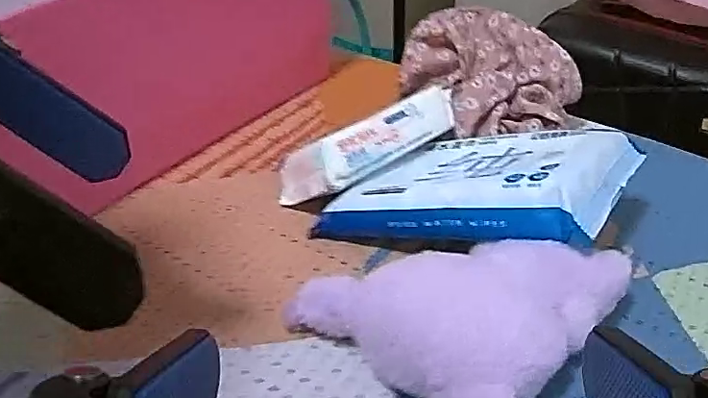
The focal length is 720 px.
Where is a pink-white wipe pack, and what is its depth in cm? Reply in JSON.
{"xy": [373, 147], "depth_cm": 32.1}
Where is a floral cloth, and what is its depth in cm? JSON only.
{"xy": [493, 70], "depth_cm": 36.8}
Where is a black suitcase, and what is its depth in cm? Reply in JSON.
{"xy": [690, 80], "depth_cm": 81.1}
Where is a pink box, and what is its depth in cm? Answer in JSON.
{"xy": [142, 32], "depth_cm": 31.3}
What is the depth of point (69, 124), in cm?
17.9
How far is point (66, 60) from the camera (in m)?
0.28
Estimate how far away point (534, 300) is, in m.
0.23
